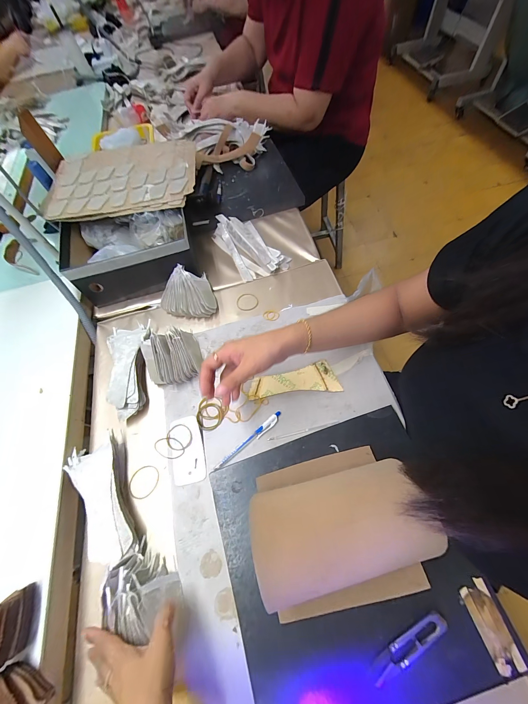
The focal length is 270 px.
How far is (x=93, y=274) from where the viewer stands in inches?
20.15

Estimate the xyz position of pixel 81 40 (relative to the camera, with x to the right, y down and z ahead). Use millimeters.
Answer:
(-798, -1367, 1162)

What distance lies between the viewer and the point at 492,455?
201 mm

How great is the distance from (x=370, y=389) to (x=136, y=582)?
43.0 cm

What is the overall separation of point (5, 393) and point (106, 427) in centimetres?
23.5

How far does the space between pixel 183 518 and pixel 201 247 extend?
22.39 inches

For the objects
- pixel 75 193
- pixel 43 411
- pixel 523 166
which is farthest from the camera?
pixel 523 166

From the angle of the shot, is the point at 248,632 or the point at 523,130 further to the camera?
the point at 523,130

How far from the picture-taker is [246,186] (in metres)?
0.710

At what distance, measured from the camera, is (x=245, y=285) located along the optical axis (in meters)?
0.582

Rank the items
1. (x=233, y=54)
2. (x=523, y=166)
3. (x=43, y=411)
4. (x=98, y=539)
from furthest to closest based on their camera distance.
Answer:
(x=523, y=166)
(x=233, y=54)
(x=43, y=411)
(x=98, y=539)

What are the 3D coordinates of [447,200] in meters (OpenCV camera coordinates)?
(1.125, -0.933, 1.629)

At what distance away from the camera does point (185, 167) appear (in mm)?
583

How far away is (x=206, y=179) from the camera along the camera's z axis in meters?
0.691

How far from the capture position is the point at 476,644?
0.297 metres

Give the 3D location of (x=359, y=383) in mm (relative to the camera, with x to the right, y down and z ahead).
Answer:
(166, 55, 463)

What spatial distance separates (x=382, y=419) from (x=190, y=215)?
2.040ft

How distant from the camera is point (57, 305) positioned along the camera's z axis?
1.809 ft

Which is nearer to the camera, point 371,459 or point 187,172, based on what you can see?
point 371,459

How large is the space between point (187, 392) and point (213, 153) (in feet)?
2.155

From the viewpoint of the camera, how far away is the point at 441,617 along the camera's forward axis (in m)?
0.306

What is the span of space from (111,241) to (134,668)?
710 mm
